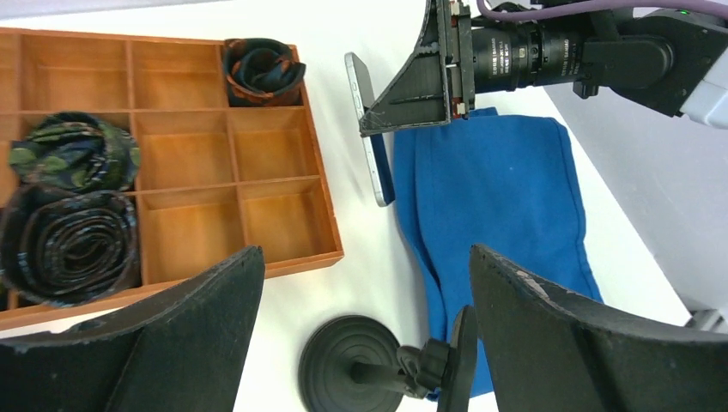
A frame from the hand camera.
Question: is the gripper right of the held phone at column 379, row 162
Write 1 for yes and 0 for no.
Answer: 0

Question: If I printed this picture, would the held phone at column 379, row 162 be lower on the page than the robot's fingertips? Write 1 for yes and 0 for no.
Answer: 0

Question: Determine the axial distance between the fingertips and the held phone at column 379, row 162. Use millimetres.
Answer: 168 millimetres

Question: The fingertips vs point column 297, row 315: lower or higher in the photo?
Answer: higher

